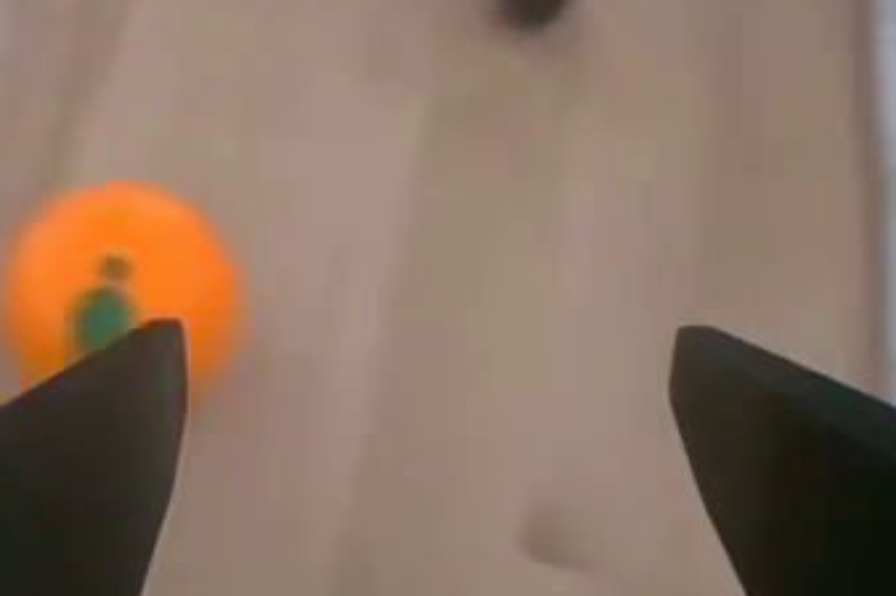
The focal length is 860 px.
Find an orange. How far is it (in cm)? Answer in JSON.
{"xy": [115, 260], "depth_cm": 17.9}
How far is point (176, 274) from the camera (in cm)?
18.1
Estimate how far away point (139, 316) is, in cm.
17.7
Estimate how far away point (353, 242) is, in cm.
24.1
